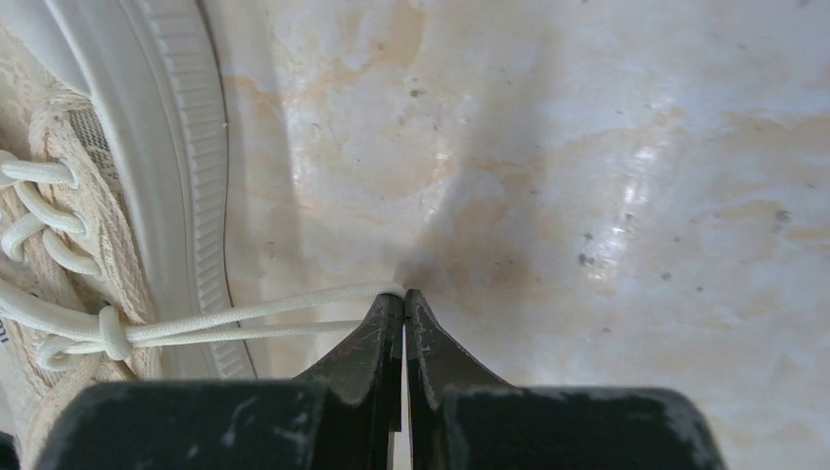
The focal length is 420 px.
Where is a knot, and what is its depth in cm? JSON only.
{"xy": [116, 345], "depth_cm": 12.6}
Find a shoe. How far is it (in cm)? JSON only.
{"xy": [114, 144], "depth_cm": 11.3}
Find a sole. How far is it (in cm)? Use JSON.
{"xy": [136, 39], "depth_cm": 11.5}
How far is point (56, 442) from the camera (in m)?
0.031
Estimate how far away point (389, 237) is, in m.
0.150
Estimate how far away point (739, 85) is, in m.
0.106
